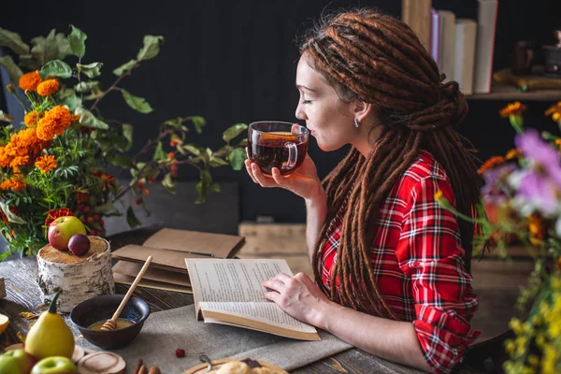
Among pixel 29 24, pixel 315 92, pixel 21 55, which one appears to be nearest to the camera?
pixel 315 92

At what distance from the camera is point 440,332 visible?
107cm

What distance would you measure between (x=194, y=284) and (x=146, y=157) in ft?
5.27

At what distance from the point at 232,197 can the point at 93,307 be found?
1.70 m

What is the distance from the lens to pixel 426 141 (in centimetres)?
130

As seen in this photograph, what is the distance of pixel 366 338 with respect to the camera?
44.2 inches

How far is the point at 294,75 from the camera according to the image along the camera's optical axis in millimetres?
2740

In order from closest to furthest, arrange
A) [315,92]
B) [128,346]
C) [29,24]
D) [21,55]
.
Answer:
[128,346] < [315,92] < [21,55] < [29,24]

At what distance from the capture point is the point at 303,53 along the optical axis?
1.38 metres

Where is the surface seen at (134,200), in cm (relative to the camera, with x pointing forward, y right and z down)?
(277, -69, 6)

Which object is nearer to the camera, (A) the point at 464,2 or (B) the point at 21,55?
(B) the point at 21,55

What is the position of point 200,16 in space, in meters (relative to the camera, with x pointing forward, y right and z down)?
(2.65, -0.36, -0.77)

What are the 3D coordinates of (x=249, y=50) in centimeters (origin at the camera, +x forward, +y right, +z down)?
(271, -14, -63)

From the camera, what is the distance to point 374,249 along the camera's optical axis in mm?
1286

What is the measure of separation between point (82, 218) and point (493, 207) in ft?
3.77

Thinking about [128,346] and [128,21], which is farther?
[128,21]

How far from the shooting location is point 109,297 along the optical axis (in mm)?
1190

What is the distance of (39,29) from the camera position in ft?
8.52

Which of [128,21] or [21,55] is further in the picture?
[128,21]

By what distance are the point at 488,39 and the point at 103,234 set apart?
1.69 m

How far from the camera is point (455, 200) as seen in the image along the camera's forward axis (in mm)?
1269

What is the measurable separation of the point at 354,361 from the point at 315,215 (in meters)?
0.50

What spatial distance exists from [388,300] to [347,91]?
47 centimetres
